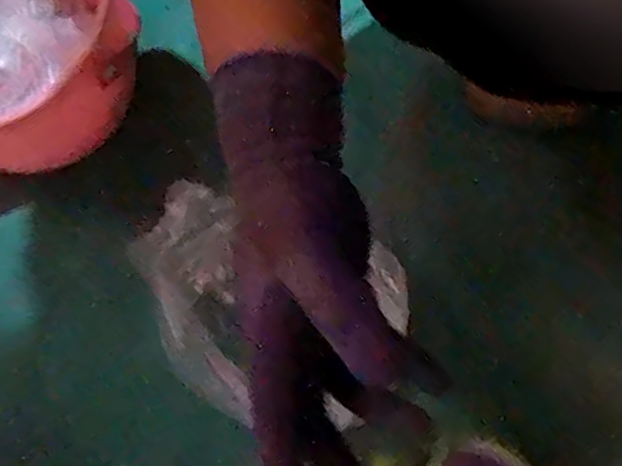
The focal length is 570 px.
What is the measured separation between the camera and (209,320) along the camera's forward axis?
1.598 ft

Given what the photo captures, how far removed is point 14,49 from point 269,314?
1.088 feet

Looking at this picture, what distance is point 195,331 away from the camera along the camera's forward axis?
1.592 ft

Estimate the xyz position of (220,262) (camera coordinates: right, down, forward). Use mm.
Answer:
(-79, 25, 483)

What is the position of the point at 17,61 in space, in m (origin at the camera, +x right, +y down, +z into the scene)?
(-0.268, -0.156, 0.505)

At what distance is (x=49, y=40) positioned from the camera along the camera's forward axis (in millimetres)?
522

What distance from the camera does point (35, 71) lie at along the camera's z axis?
50.3 centimetres

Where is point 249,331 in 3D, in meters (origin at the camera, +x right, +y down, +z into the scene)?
(-0.055, 0.088, 0.501)

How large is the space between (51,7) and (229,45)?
22.7cm

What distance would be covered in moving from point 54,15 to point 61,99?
0.145m

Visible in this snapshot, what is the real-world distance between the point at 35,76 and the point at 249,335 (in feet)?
0.979

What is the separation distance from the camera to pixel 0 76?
0.523 metres

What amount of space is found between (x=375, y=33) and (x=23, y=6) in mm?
320

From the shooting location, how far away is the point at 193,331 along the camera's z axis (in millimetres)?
485

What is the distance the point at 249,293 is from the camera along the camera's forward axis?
1.620 feet

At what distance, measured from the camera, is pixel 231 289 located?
0.490 meters

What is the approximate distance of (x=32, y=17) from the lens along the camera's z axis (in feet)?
1.673

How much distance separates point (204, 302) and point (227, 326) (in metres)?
0.030
